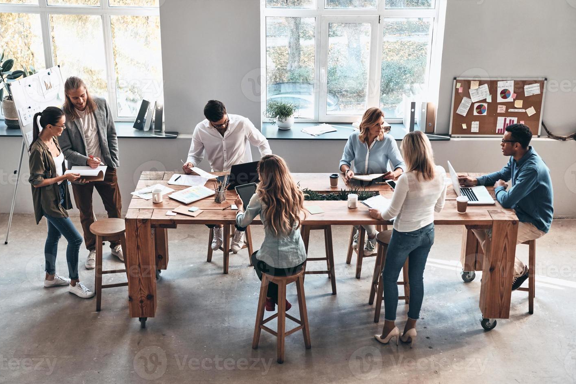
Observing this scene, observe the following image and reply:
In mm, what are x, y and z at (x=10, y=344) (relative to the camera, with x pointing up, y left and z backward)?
(-1050, 1915, -3745)

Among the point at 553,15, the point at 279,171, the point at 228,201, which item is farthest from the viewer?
the point at 553,15

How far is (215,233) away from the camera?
4986mm

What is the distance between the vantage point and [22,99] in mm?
4698

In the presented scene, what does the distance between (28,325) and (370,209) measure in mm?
2607

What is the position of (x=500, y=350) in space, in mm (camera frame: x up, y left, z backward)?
(-1086, -1458, -3742)

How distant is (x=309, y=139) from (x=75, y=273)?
259 cm

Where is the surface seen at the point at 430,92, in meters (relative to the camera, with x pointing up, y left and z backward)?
(1.08, -1.54, -5.91)

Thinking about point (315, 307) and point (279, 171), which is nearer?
point (279, 171)

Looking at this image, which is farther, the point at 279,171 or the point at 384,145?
the point at 384,145

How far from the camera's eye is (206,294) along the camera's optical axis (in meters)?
4.42

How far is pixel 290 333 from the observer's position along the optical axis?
362cm

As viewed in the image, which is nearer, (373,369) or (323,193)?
(373,369)

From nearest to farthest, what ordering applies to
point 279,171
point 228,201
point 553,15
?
point 279,171 → point 228,201 → point 553,15

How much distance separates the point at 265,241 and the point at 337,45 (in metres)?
3.15

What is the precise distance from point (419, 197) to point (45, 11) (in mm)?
4424

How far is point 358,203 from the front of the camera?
3.94 meters

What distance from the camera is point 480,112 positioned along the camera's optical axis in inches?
223

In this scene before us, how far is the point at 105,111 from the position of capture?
458cm

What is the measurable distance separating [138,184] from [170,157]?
1.44 m

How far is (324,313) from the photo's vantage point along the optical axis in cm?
417

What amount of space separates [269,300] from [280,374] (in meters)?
0.47

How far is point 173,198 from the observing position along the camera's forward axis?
4.02 meters
